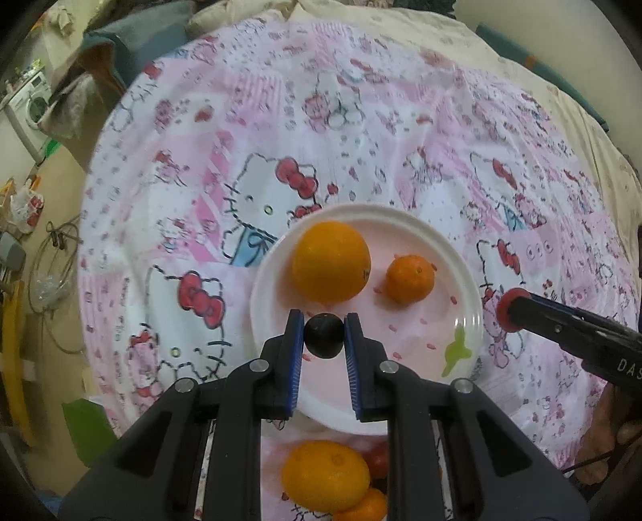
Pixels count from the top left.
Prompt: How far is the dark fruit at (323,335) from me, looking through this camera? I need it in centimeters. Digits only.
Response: 11.2

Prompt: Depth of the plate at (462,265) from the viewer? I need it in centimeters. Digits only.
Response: 20.9

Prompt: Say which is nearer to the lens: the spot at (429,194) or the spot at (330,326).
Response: spot at (330,326)

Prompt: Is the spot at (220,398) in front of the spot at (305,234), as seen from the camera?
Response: Yes.

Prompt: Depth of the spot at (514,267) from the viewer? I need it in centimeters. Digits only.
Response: 22.5

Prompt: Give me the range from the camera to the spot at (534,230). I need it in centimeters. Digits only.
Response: 25.2

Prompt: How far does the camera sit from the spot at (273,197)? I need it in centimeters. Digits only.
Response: 23.5

